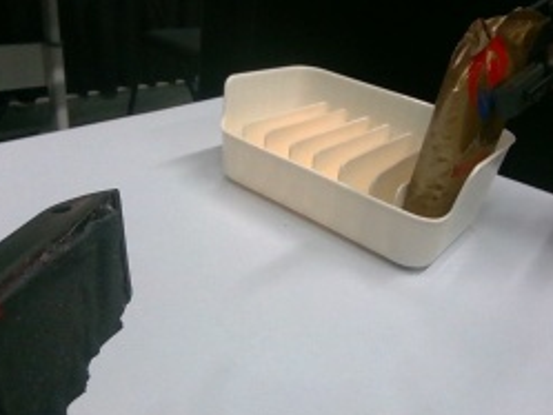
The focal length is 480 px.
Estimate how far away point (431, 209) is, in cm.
35.3
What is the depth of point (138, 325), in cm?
27.8
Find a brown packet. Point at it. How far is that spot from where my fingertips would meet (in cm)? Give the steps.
Where the fingertips would meet: pixel (354, 227), depth ~ 11.4 cm
Brown packet: pixel (491, 52), depth ~ 33.9 cm
Ahead = object depth - fingertip depth = 33.9 - 11.4 = 22.5 cm
Right of the fingertips ~ 11.6 cm
Down from the fingertips ~ -10.9 cm
Straight-line distance = sqrt(ahead**2 + right**2 + down**2) = sqrt(22.5**2 + 11.6**2 + (-10.9)**2) = 27.6 cm
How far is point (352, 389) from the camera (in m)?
0.261
